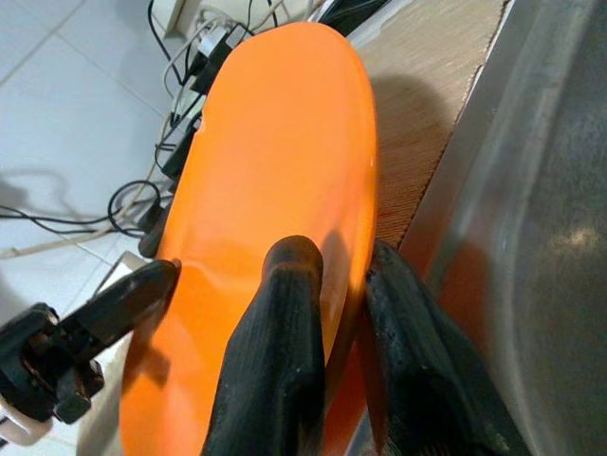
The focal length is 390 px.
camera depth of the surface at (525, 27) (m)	0.158
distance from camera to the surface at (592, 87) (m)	0.135
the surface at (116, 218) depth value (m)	0.681
